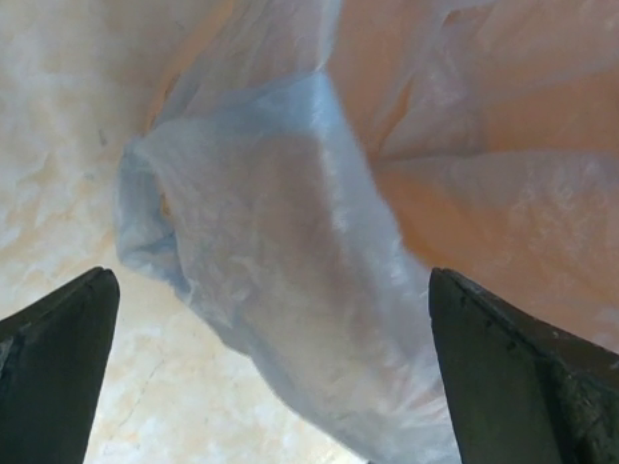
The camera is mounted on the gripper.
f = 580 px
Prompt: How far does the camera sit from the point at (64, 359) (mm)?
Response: About 112 mm.

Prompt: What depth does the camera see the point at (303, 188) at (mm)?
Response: 148 mm.

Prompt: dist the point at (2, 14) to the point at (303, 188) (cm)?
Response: ~27.3 cm

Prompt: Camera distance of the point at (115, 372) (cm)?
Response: 36.5 cm from the camera.

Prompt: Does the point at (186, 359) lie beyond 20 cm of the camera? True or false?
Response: true

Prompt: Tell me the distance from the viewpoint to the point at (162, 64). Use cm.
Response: 36.8 cm.

